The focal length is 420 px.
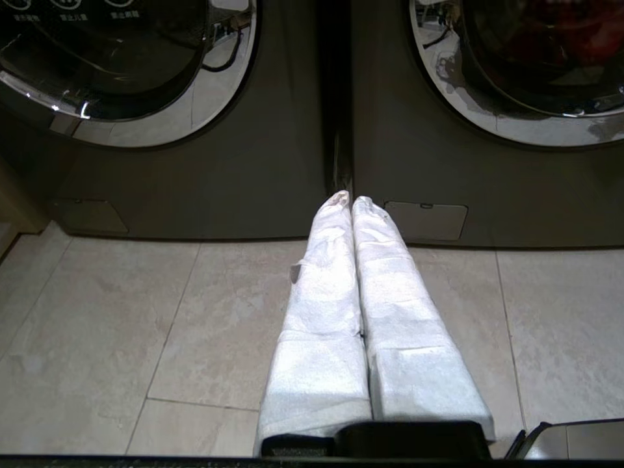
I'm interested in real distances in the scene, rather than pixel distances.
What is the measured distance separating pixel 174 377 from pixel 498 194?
0.716 m

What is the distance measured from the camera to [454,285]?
894 millimetres

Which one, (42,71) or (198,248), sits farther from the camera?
(198,248)

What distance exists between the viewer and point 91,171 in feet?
2.777

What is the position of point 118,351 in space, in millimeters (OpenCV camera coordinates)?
(-399, 242, 863)

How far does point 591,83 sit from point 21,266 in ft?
4.061

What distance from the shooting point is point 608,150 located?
698 millimetres

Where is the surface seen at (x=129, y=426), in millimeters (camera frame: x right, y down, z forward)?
(-336, 354, 764)

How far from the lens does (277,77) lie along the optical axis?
2.204 feet

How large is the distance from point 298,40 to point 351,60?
87 millimetres

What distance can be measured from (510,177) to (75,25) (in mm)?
756

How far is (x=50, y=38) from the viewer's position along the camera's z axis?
25.63 inches

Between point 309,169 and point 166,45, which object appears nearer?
point 166,45

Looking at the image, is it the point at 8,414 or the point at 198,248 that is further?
the point at 198,248

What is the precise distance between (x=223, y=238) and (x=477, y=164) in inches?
22.76

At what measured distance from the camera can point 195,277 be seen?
0.963 metres

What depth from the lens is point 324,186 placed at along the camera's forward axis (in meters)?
0.880

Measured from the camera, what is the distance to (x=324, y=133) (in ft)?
2.583

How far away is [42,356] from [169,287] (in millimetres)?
286

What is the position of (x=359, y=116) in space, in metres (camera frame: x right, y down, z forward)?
(0.080, -0.200, 0.721)

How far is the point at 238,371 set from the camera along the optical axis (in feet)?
2.674
